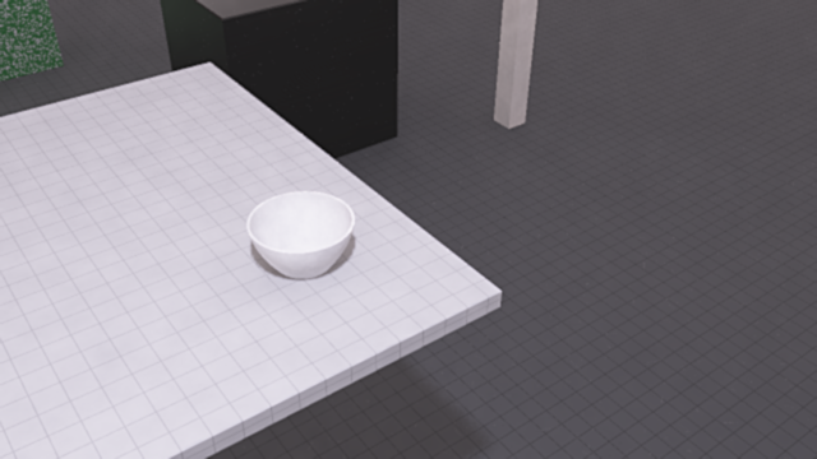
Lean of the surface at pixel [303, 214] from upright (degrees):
25
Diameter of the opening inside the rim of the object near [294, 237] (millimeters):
130
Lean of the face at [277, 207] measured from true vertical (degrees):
16
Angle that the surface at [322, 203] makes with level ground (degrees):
75
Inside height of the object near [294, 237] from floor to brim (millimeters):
62
